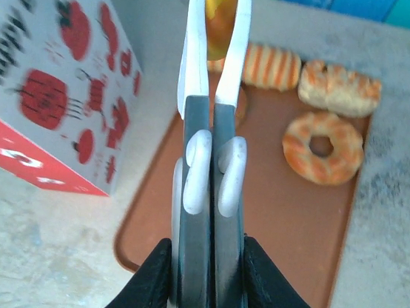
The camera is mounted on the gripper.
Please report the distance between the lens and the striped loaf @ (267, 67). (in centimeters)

~42.2 cm.

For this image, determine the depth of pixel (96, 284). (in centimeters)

~36.2 cm.

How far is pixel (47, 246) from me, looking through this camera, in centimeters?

~38.4 cm.

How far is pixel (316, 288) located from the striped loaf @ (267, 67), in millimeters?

~300 mm.

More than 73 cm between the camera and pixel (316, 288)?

No.

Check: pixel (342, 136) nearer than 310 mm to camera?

No.

